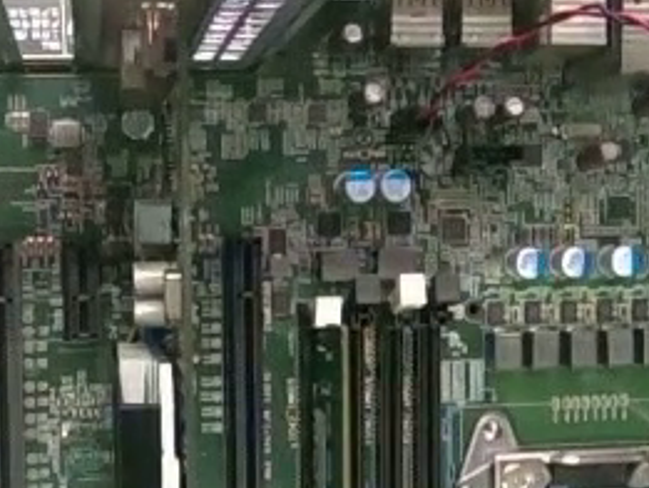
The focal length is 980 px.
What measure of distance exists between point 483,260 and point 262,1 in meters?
0.111

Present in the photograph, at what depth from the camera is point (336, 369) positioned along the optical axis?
0.256 m

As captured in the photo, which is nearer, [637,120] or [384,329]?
[384,329]

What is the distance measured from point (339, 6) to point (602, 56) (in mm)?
65

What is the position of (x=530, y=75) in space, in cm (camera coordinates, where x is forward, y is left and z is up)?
(27.1, -5.3, 4.4)

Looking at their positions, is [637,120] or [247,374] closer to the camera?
[247,374]

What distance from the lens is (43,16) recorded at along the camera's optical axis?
198 millimetres

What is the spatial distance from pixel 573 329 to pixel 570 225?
2.8 cm

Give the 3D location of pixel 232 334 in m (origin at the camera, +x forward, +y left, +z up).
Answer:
(0.251, 0.024, -0.023)

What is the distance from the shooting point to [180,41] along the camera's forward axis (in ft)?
0.683

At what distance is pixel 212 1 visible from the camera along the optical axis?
0.183 meters

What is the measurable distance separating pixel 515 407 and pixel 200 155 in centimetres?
10.8

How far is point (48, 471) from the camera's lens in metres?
0.241

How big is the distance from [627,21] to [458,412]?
0.105m

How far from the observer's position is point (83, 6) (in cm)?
19.0

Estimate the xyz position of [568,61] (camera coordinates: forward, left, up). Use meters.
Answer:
(0.263, -0.061, 0.046)

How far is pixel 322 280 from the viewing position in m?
0.256

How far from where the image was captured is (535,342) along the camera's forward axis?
0.879ft

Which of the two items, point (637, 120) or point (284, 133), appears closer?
point (284, 133)

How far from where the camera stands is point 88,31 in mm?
211

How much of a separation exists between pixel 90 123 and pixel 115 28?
0.150ft
